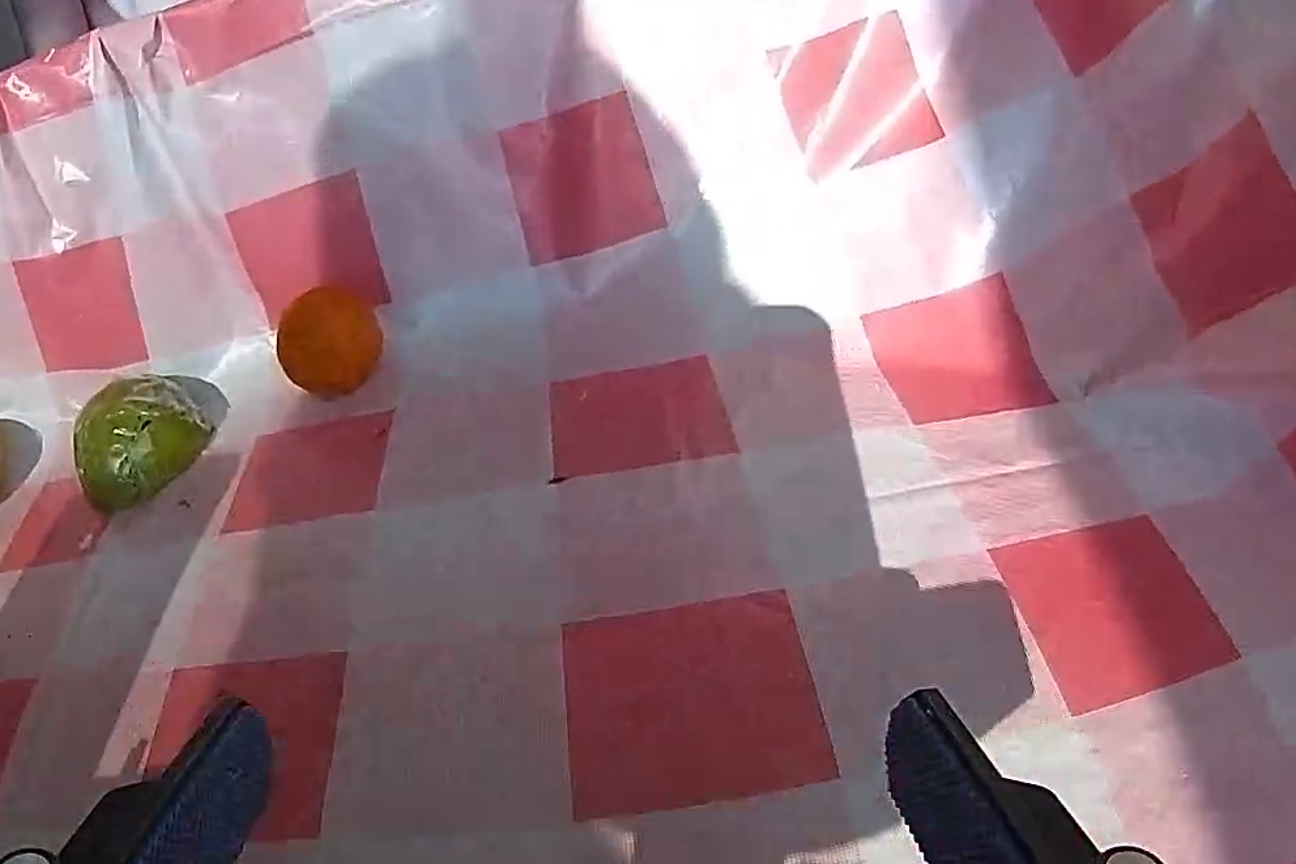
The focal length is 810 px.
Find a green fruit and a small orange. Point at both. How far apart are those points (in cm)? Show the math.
Green fruit: pixel (140, 429), depth ≈ 26.8 cm
Small orange: pixel (329, 340), depth ≈ 28.3 cm
Difference across the image ≈ 7.9 cm
Depth difference = 28.3 - 26.8 = 1.5 cm
Distance = √(difference across the image² + depth difference²) = √(7.9² + 1.5²) = 8.0 cm
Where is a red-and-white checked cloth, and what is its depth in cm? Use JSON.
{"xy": [1113, 328], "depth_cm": 21.7}
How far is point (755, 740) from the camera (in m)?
0.167
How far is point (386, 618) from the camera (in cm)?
21.1
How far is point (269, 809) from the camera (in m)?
0.169
